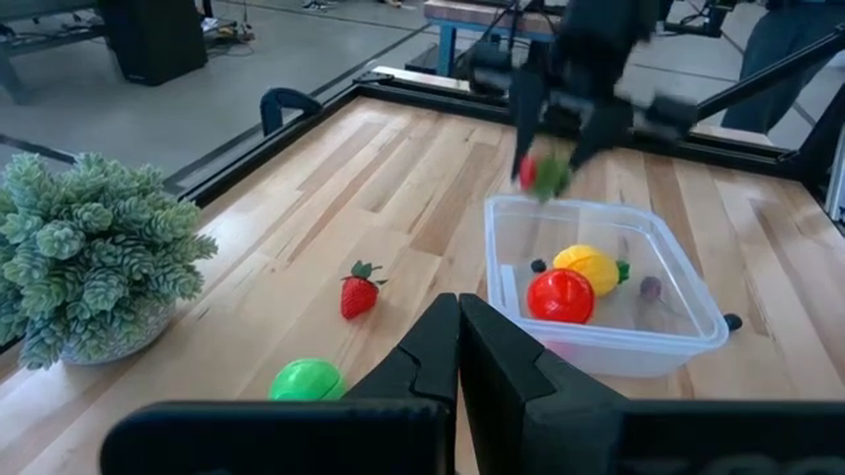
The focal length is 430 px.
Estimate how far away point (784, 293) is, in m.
0.430
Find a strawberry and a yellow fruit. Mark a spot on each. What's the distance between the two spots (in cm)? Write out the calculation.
Strawberry: pixel (359, 292), depth ≈ 36.5 cm
Yellow fruit: pixel (578, 257), depth ≈ 39.1 cm
Difference in the image plane ≈ 19.8 cm
Depth difference = 39.1 − 36.5 = 2.6 cm
Distance = √(difference in the image plane² + depth difference²) = √(19.8² + 2.6²) = 20.0 cm
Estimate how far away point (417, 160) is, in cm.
60.2
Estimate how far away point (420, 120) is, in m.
0.713
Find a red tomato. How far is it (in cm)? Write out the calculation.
Location: (561, 297)
Opposite edges: (527, 292), (594, 298)
Size in pixels = √((594 − 527)² + (298 − 292)²) = 67 px
Physical size ≈ 5.5 cm
Depth = focal length × physical size ÷ size in pixels = 430 × 5.5 ÷ 67 = 35.3 cm
